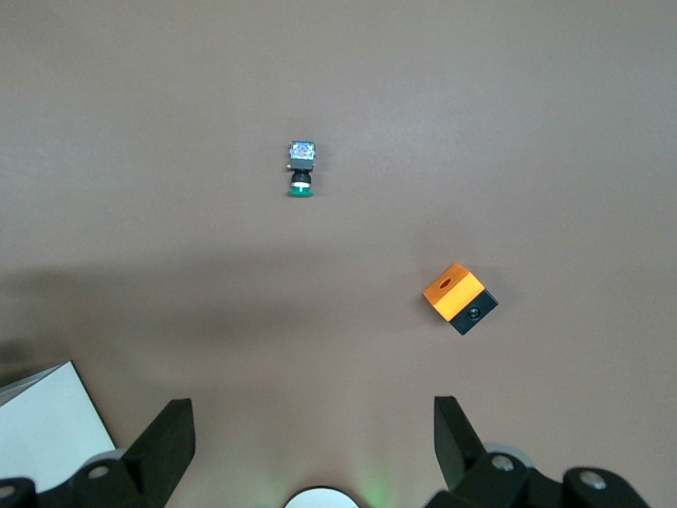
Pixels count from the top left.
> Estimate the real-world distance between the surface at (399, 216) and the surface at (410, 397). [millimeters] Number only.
308
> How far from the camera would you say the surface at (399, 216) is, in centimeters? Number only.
63.8
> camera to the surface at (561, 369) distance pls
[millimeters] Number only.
688
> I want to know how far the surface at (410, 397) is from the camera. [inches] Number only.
27.3
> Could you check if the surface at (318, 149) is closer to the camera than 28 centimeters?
no
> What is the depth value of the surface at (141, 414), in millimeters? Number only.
690
